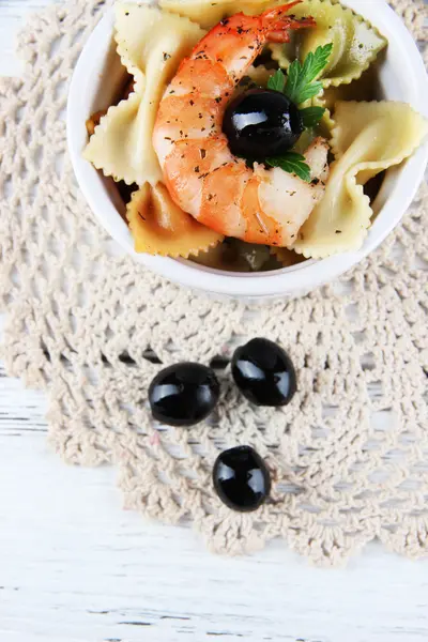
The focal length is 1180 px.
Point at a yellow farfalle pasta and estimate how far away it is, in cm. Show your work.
Location: (151, 78)
Edge pixels: (119, 179), (159, 12)
Span in the image = sqrt((159 - 119)^2 + (179 - 12)^2) = 172 px
Physical span: about 4.8 cm
Distance from the camera = focal length * physical span / span in the image = 1180 * 4.8 / 172 = 32.9 cm
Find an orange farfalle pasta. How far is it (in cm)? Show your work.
Location: (166, 225)
Edge pixels: (130, 202), (205, 250)
Span in the image = sqrt((205 - 130)^2 + (250 - 202)^2) = 89 px
Physical span: about 2.5 cm
Distance from the camera = focal length * physical span / span in the image = 1180 * 2.5 / 89 = 33.1 cm
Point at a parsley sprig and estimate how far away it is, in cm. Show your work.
Location: (299, 95)
Edge pixels: (290, 172), (308, 54)
Span in the image = sqrt((308 - 290)^2 + (172 - 54)^2) = 119 px
Physical span: about 3.2 cm
Distance from the camera = focal length * physical span / span in the image = 1180 * 3.2 / 119 = 31.7 cm
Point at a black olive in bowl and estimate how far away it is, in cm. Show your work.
Location: (261, 124)
Edge pixels: (223, 127), (301, 121)
Span in the image = sqrt((301 - 223)^2 + (127 - 121)^2) = 78 px
Physical span: about 2.0 cm
Distance from the camera = focal length * physical span / span in the image = 1180 * 2.0 / 78 = 30.3 cm
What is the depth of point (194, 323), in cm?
38.2
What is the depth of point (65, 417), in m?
0.381
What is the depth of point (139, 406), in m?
0.381
